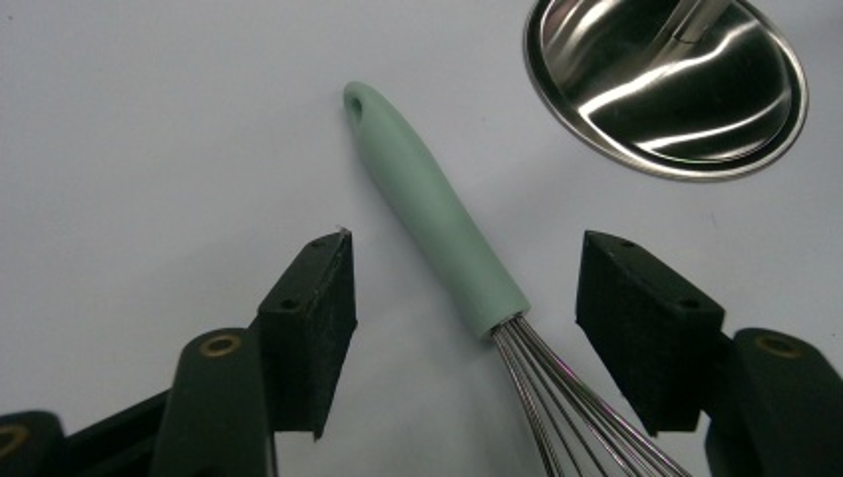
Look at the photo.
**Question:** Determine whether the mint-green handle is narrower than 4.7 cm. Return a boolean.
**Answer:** true

